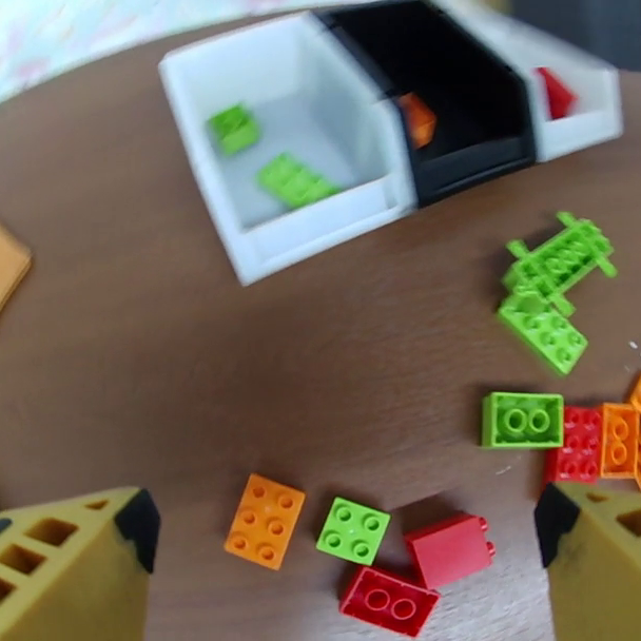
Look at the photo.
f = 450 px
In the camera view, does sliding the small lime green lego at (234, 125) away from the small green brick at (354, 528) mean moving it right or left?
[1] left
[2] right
1
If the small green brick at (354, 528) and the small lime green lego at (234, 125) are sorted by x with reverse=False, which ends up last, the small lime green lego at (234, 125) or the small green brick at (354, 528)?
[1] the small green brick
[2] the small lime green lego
1
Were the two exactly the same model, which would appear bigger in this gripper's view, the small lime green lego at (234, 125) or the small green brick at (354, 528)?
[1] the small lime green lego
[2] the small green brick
2
